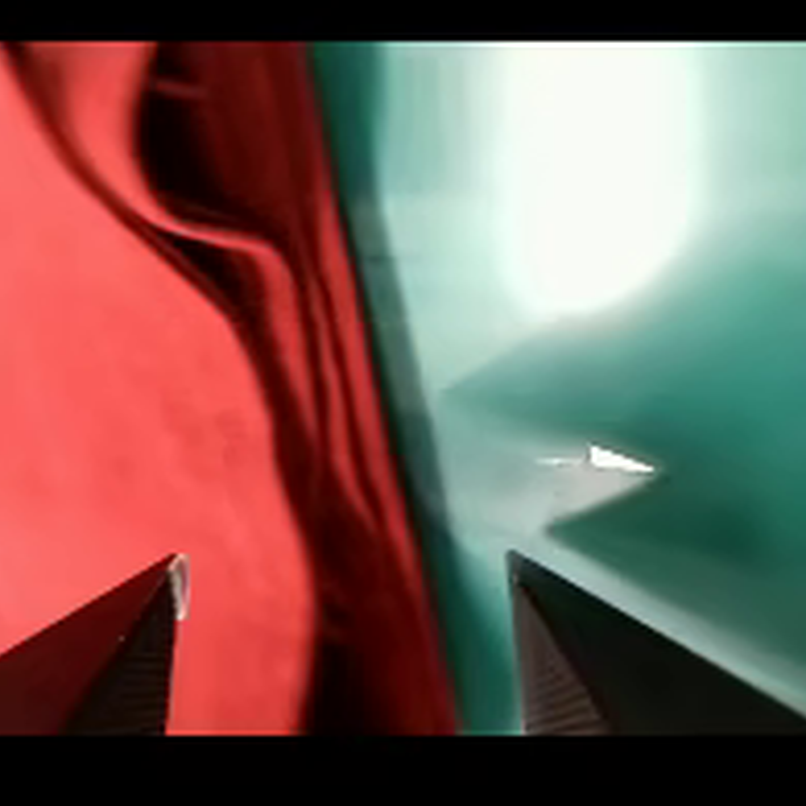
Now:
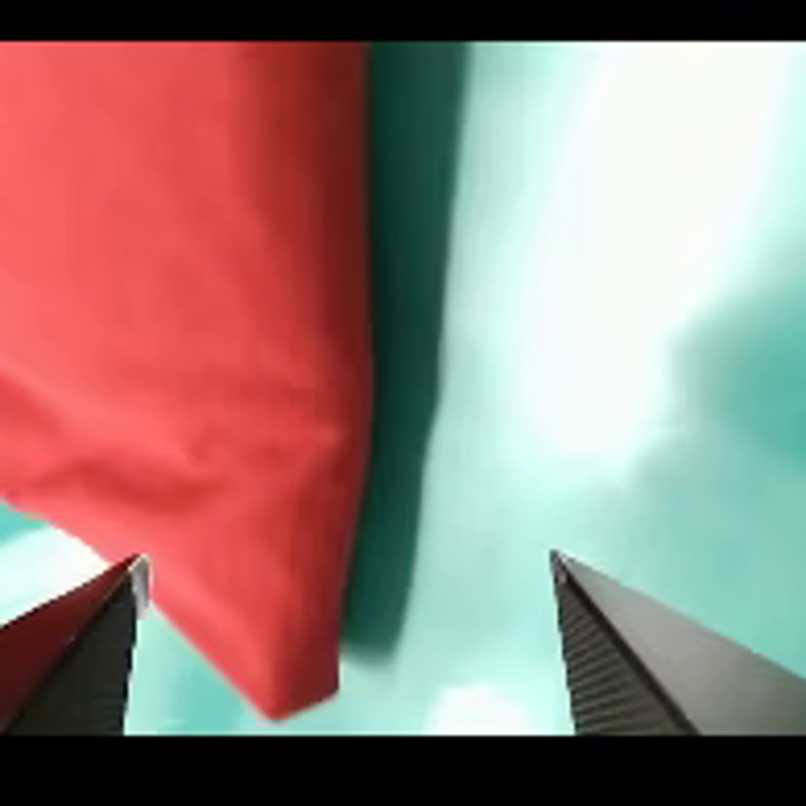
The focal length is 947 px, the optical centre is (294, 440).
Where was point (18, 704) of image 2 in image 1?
on the gripper
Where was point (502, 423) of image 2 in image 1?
out of view
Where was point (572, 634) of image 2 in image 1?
on the gripper
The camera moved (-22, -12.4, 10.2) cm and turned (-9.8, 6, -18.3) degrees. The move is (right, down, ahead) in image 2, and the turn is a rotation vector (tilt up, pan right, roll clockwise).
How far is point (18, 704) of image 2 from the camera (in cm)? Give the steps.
Match in image 1: it moves with the camera, so can't triangulate
Depth by eye ≈ 11.8 cm
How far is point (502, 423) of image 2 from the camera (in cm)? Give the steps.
Match in image 1: out of view, so can't triangulate
Depth by eye ≈ 18.8 cm
